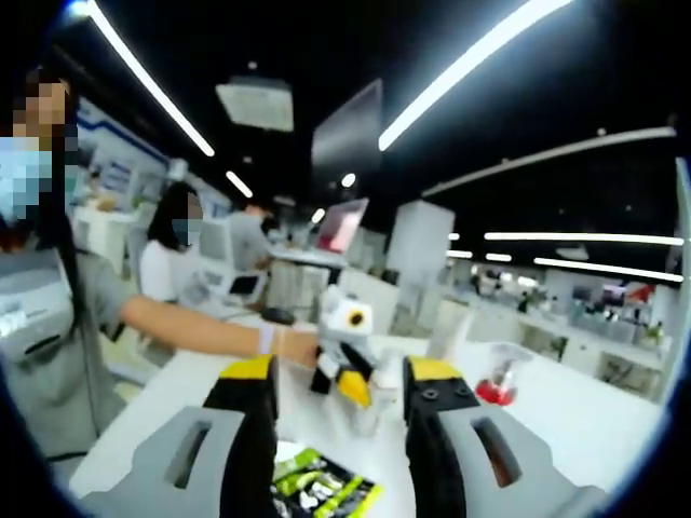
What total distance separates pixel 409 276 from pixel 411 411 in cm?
456.3

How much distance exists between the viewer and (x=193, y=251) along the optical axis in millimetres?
929

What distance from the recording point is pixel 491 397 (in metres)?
0.139

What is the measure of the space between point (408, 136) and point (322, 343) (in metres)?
3.357

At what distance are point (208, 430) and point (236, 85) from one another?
3.020 meters

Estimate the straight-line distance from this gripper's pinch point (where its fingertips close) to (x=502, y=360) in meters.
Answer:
0.131

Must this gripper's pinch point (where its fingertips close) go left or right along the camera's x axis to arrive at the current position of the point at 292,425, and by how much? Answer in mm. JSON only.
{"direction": "left", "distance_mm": 72}

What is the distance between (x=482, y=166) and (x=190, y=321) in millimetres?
3888

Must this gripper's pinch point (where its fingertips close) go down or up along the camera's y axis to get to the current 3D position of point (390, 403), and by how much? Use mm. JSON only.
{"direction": "down", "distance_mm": 111}

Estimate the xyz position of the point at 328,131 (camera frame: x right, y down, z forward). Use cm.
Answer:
(-6.7, -63.0, 100.8)

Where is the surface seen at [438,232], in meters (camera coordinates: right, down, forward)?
(2.078, -0.566, 4.631)

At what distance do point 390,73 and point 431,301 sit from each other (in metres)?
3.129

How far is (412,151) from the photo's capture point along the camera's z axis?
3.248 meters

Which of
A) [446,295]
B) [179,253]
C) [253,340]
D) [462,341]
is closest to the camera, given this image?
[462,341]

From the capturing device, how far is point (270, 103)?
2223 mm

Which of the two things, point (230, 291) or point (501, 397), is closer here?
point (501, 397)

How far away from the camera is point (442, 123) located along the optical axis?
2.369m

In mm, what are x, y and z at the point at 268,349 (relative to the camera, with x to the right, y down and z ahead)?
(-124, 151, 349)

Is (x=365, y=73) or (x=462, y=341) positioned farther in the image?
(x=365, y=73)

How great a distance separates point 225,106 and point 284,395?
334.3 centimetres

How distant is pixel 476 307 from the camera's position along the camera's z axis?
2.537m

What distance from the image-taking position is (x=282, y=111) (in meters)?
2.391

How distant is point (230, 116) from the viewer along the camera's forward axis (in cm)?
250.1

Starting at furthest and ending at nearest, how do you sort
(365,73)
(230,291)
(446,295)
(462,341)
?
(446,295) → (365,73) → (230,291) → (462,341)

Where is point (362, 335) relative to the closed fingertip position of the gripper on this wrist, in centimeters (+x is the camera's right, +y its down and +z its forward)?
(1.9, 6.3, 21.4)

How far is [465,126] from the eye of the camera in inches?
88.17

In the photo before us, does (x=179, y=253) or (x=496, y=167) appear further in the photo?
(x=496, y=167)
